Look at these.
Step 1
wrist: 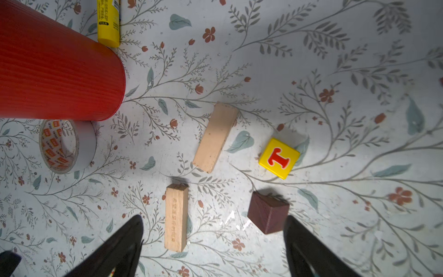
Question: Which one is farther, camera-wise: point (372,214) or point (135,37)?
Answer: Point (135,37)

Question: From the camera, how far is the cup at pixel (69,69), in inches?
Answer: 6.3 in

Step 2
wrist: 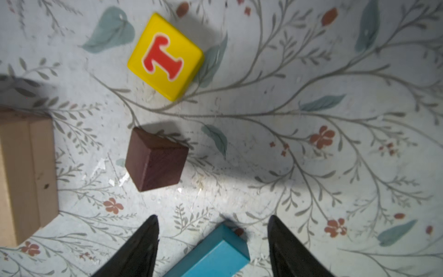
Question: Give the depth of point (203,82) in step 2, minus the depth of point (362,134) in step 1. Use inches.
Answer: -1.9 in

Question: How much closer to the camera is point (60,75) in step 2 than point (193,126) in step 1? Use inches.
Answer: 3.9 in

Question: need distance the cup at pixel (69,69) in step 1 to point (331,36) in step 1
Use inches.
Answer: 10.4 in

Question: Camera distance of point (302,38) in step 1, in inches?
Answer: 6.2 in

